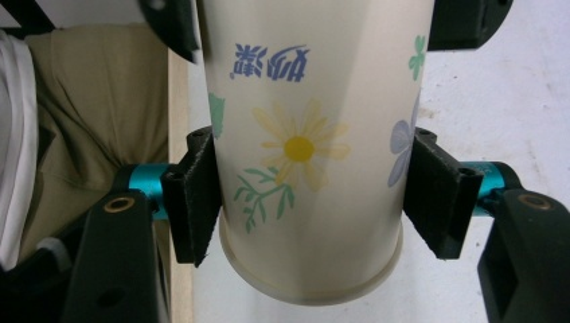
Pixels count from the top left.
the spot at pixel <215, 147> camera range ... 9.1 cm
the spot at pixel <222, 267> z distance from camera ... 18.9 cm
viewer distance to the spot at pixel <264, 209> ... 8.4 cm
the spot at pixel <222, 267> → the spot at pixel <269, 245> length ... 11.6 cm
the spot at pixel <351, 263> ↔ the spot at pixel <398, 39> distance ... 6.3 cm
